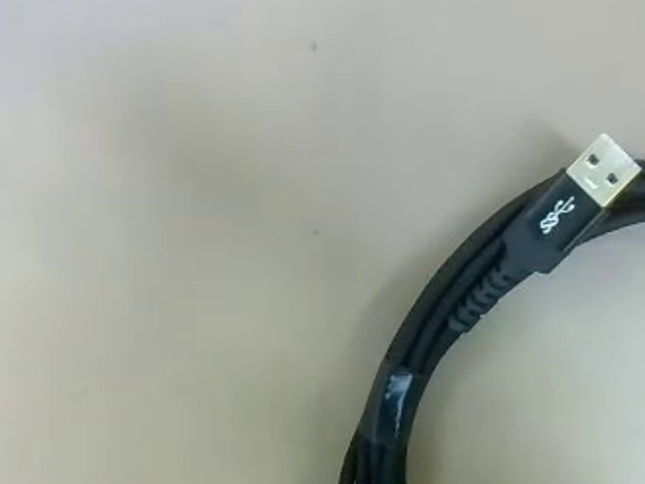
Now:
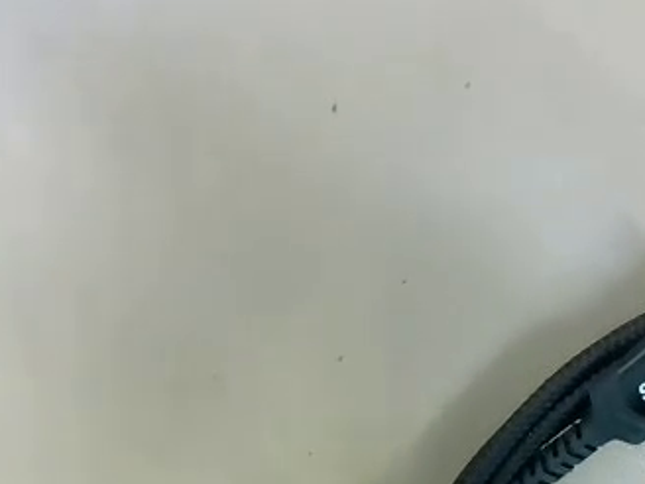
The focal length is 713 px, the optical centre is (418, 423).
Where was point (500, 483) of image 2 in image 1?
[438, 317]
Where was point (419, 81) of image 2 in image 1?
[372, 22]
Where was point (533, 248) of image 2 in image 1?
[461, 140]
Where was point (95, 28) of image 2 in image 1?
out of view
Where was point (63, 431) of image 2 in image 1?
[89, 303]
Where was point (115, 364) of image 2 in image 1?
[135, 244]
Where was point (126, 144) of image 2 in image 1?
[154, 75]
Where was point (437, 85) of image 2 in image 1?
[385, 24]
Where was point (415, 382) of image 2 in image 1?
[371, 248]
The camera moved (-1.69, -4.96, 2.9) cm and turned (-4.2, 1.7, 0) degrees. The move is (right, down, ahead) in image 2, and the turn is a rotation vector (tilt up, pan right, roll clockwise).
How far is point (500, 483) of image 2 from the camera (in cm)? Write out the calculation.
In image 1: (438, 317)
Lens distortion: small
With the camera's turn undone = (438, 317) rotated by (4.2, -1.7, 0) degrees = (417, 263)
Disparity in y = 263 - 483 = -220 px
Pixels from centre = 263 - 423 = -160 px
Depth = (focal length * move down - pixels from centre * move ahead) / disparity = (713 * (-4.96) - (-160) * 2.9) / (-220) = (-3536.48 - (-464)) / (-220) = -3072.48 / (-220) = 14.0 cm
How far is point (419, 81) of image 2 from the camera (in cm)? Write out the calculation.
In image 1: (372, 22)
Lens distortion: too large to triangulate
Estimated depth ~ 12.7 cm
